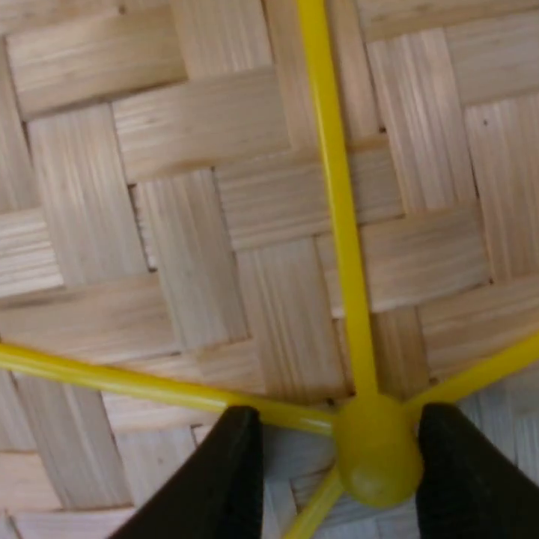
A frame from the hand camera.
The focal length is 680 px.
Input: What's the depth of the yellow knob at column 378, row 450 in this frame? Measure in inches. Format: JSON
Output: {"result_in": 4.4}
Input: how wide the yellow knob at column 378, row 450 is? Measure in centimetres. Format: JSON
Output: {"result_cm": 1.4}
